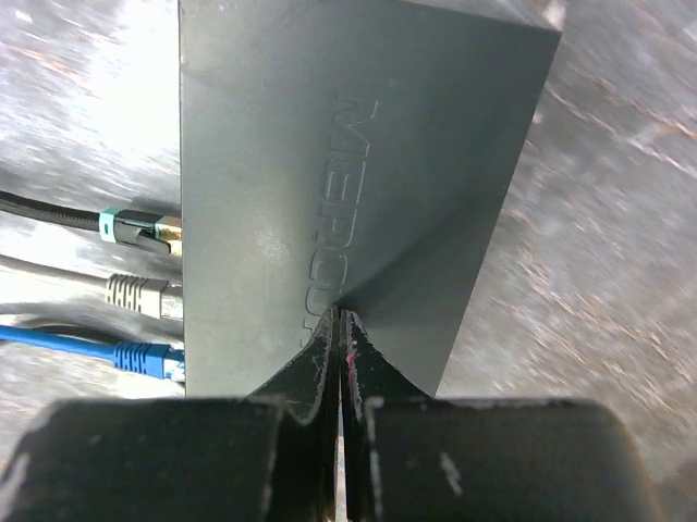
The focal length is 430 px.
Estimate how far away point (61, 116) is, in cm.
15.1
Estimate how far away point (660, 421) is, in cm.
19.8
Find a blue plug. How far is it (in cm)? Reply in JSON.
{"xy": [144, 356], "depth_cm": 18.1}
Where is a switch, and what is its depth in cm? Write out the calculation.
Pixel: (327, 152)
Edge pixels: (181, 197), (503, 197)
Span in pixels = 503 - 181 = 322 px
True span ≈ 9.9 cm
Distance from the camera = focal length × true span / span in pixels = 430 × 9.9 / 322 = 13.2 cm
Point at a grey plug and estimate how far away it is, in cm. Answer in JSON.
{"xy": [136, 291], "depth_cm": 16.7}
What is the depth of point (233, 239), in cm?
13.8
